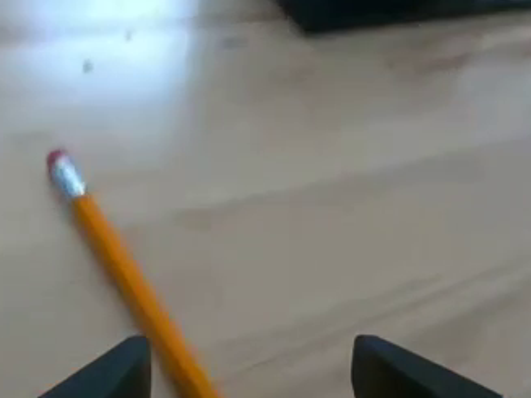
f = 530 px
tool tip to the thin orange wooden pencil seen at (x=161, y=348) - 4 cm
